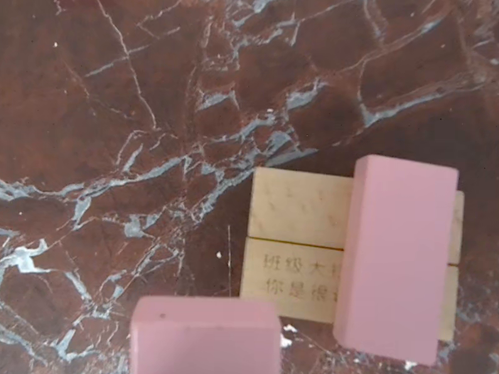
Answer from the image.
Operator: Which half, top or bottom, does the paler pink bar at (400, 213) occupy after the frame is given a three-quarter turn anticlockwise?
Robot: Bottom
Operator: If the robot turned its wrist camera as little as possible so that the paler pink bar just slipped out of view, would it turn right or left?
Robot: Left
